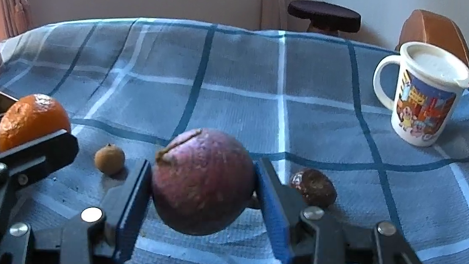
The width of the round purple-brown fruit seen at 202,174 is 4.3 centimetres.
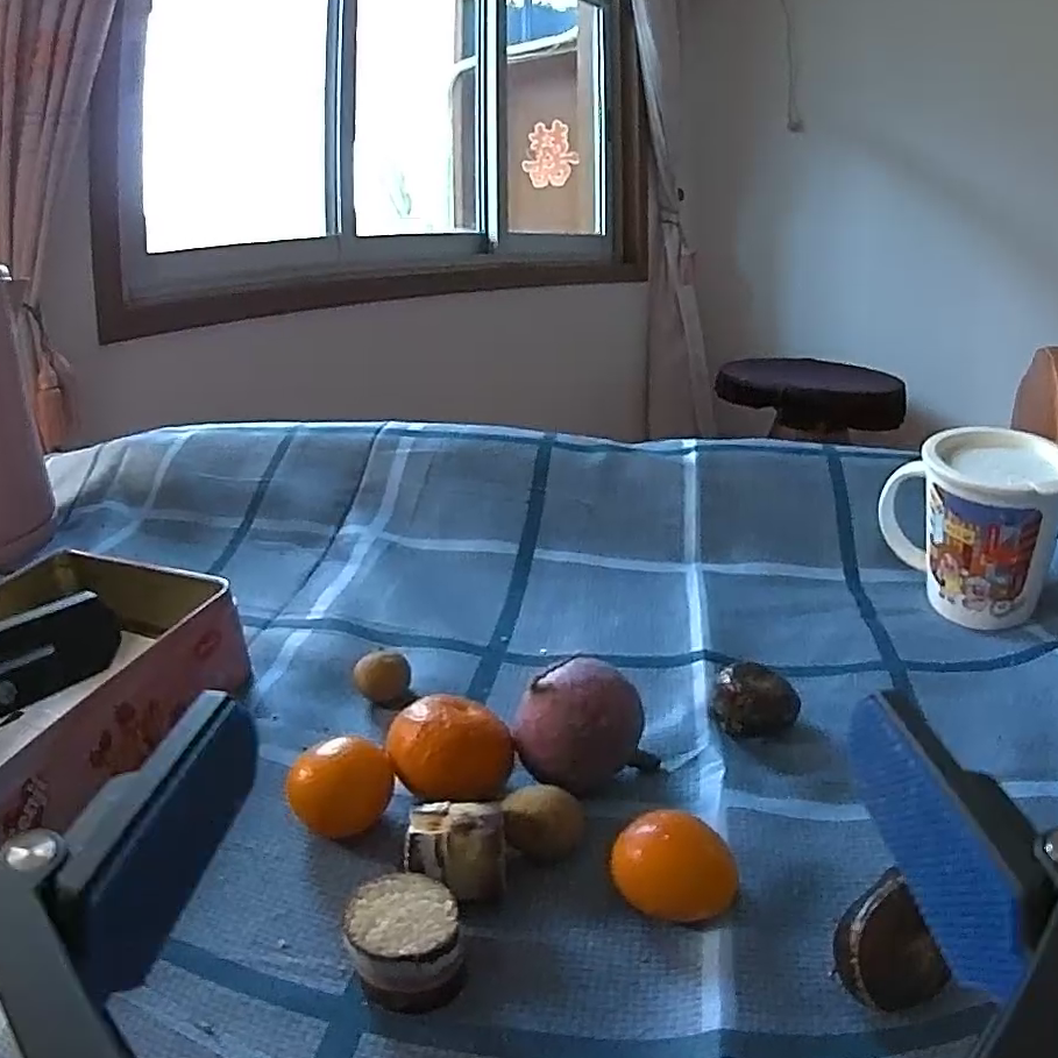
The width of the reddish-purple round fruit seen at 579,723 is 4.7 centimetres.
